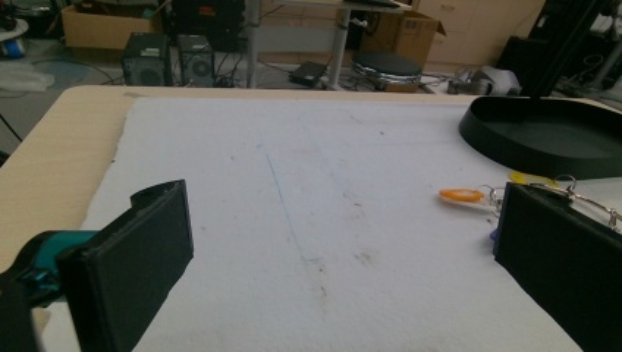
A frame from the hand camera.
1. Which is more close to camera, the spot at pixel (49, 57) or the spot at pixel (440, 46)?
spot at pixel (49, 57)
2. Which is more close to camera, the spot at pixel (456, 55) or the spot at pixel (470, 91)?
spot at pixel (470, 91)
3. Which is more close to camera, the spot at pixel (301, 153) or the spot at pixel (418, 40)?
spot at pixel (301, 153)
